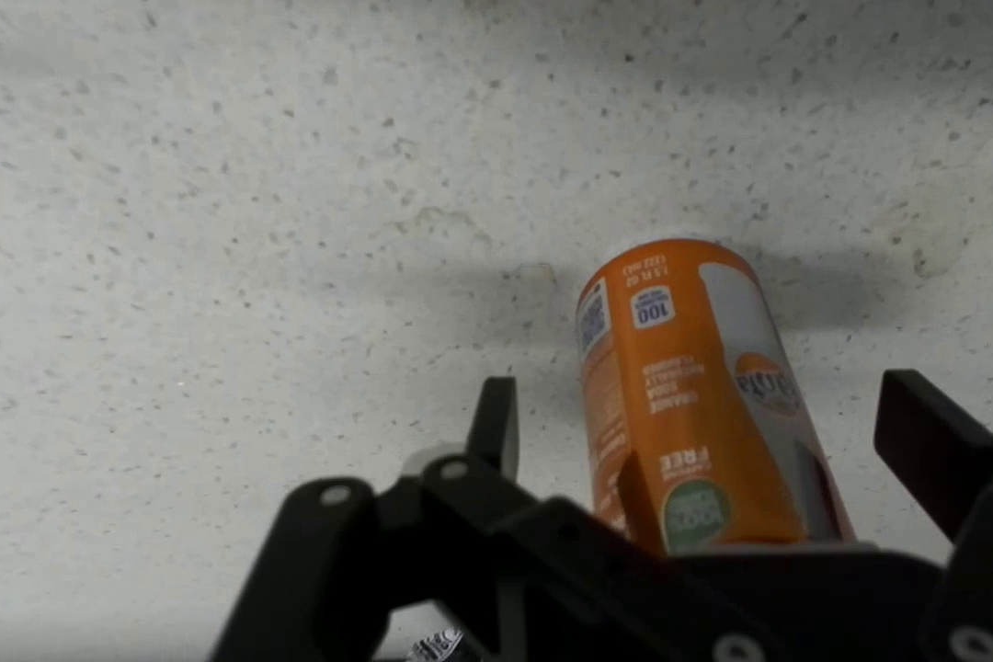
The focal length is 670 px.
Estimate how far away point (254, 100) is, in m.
0.157
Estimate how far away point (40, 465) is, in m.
0.253
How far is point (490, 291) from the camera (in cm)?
20.4
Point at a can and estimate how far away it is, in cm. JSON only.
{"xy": [713, 479], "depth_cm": 13.6}
